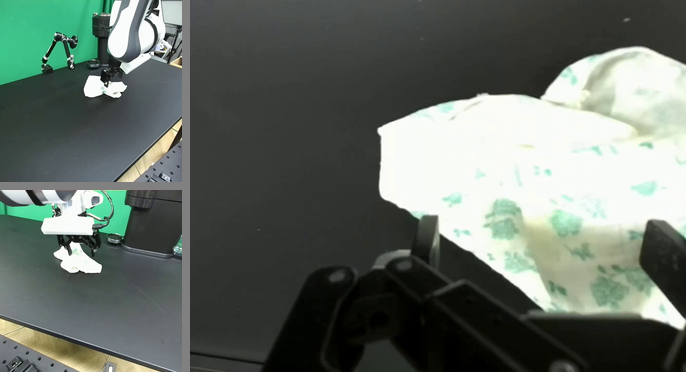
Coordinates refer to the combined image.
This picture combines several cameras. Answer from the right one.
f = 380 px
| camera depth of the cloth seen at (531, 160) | 170 mm. |
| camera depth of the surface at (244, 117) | 216 mm. |
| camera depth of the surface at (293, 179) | 231 mm. |
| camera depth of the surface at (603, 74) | 150 mm. |
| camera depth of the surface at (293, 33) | 187 mm. |
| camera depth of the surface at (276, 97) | 206 mm. |
